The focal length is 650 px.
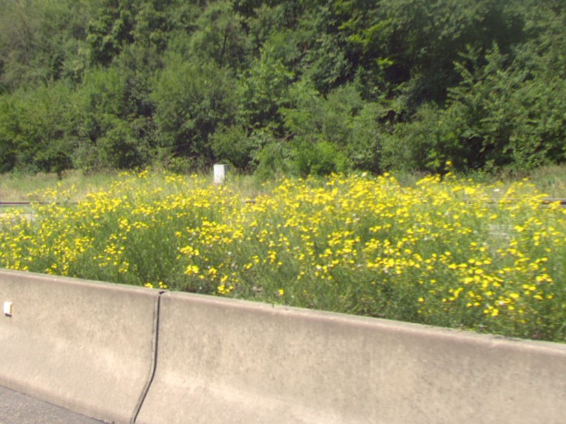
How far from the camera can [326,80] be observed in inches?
1611

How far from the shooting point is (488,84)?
30.9 m

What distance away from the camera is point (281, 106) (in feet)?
132

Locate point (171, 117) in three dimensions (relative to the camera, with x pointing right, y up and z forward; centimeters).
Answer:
(-711, 591, 4064)

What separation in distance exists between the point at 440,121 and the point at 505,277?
91.3 ft

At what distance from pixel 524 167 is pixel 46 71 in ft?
158

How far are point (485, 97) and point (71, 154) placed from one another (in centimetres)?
3237

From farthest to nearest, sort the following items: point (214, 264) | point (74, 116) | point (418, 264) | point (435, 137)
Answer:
1. point (74, 116)
2. point (435, 137)
3. point (214, 264)
4. point (418, 264)

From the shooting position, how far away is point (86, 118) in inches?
1876

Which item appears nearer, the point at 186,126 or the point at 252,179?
the point at 252,179

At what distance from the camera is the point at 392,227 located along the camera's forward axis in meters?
3.74

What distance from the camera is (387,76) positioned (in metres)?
38.1

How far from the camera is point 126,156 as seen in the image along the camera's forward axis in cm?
4282

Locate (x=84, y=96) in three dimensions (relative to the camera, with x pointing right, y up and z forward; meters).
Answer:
(-16.90, 9.54, 53.18)

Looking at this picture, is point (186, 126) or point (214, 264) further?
point (186, 126)

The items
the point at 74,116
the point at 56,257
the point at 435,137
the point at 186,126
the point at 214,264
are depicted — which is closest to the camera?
the point at 214,264

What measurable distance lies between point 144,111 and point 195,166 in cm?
861

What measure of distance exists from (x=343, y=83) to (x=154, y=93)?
13.4 meters

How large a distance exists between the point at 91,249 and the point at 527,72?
29.1m

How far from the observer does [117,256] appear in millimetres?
4821

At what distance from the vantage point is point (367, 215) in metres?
3.89

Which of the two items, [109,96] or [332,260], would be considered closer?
[332,260]

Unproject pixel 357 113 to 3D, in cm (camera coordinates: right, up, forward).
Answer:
(423, 562, 3856)
